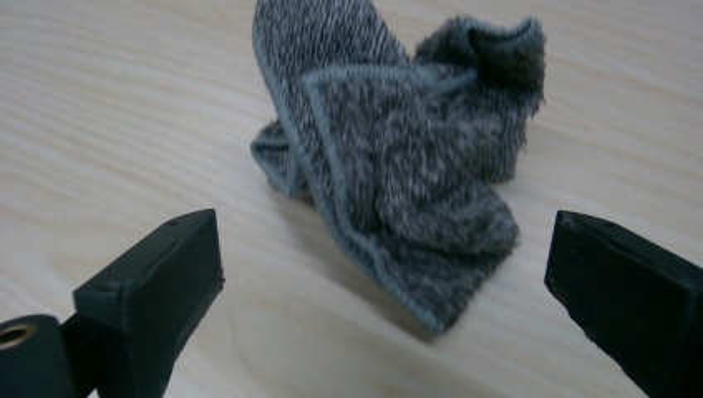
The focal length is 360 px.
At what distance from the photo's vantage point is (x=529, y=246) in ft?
0.56

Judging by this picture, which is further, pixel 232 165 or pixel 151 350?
pixel 232 165

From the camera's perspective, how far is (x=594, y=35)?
0.24m

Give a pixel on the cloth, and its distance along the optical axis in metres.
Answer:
(407,156), 0.145 metres

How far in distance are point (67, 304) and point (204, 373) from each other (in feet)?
0.24

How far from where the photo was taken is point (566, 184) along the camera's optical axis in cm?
18.5

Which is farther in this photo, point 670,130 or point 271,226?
point 670,130

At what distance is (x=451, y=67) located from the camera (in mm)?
173

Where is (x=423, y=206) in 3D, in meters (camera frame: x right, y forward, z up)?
(0.030, 0.150, -0.003)

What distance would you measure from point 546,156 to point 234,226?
0.549ft

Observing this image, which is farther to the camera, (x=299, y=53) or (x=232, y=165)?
(x=232, y=165)

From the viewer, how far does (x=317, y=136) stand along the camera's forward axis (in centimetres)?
14.2

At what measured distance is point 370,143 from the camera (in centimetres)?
14.4

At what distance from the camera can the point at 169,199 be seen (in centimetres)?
18.4

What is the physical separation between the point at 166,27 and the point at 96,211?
0.14 m

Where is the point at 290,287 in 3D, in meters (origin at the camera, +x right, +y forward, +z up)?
(-0.027, 0.161, -0.040)

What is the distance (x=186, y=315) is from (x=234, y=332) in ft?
0.28

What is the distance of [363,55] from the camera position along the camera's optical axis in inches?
5.87
